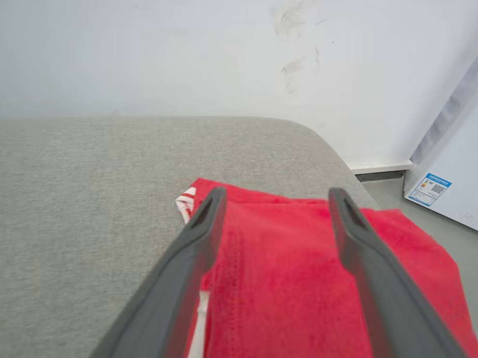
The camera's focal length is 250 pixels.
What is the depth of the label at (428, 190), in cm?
80.3
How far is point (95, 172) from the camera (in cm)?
23.3
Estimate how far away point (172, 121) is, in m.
0.345
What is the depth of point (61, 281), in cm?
15.8
